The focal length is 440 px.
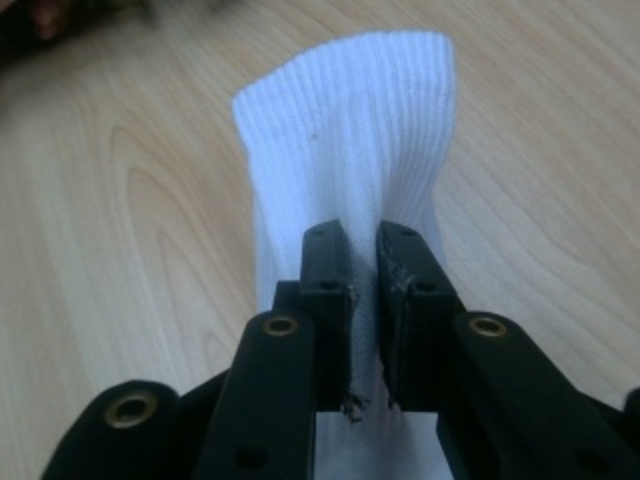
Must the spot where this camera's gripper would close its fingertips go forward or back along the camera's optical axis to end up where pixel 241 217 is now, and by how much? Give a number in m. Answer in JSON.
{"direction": "forward", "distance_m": 0.069}

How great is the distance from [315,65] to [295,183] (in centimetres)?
3.3

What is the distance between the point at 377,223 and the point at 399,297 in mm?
26

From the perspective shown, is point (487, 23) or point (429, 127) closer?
point (429, 127)

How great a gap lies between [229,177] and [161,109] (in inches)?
2.28

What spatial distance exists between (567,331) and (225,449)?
0.138m

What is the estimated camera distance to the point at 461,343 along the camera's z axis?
0.223 feet

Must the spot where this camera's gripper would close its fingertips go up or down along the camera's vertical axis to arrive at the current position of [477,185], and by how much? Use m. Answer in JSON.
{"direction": "up", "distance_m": 0.029}

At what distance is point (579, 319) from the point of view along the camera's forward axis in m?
0.150

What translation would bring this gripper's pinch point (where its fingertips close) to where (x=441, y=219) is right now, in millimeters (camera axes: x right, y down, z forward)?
(40, -15, 59)

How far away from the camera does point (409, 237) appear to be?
0.095 m

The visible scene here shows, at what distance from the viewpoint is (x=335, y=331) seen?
78 millimetres

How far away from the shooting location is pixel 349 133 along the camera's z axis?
11.0cm

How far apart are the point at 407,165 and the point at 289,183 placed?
33 millimetres

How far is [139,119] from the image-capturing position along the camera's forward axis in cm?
21.2

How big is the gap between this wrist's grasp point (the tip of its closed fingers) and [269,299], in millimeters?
53

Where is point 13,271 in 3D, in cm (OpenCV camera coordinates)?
(-13.2, 1.3, 18.4)

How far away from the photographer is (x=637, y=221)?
0.162 m

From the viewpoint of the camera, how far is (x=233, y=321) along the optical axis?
16.3cm

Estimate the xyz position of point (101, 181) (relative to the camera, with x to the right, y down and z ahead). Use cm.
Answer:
(-10.1, -2.7, 19.9)

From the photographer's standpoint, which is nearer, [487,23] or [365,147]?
[365,147]

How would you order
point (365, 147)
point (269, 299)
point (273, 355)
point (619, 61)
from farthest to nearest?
point (619, 61), point (269, 299), point (365, 147), point (273, 355)

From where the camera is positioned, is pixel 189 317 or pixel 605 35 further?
pixel 605 35

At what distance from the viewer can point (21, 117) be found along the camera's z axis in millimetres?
223

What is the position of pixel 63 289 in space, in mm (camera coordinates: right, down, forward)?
(-106, 20, 177)

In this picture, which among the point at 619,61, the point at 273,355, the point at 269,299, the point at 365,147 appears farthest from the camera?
the point at 619,61

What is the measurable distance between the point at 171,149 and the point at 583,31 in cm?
20.0
